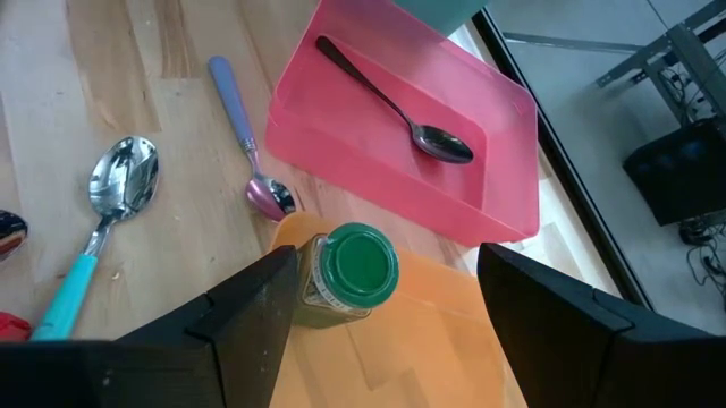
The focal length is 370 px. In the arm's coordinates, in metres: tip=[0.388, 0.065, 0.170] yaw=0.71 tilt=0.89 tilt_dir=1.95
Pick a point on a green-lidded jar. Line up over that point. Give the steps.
Green-lidded jar: at (355, 270)
Spot straight below the gripper: (279, 333)
Offset right in the image ≈ 0.016 m
Offset up in the image ≈ 0.020 m
Image right, in the arm's axes = (cos(yaw), sin(yaw)) = (cos(0.71), sin(0.71)) = (0.758, 0.652)
Image up, in the arm's axes = (-sin(yaw), cos(yaw)) = (-0.652, 0.758)
Move = offset right × image right + offset up × image up = 0.016 × (0.758, 0.652) + 0.020 × (-0.652, 0.758) = (-0.001, 0.026) m
Goal = tip + move = (0.388, 0.065) + (-0.001, 0.026) = (0.387, 0.091) m
Distance to move = √((-0.001)² + 0.026²) = 0.026 m
Lined up to begin with (within 0.02 m)? 0.026 ≥ 0.02, so no
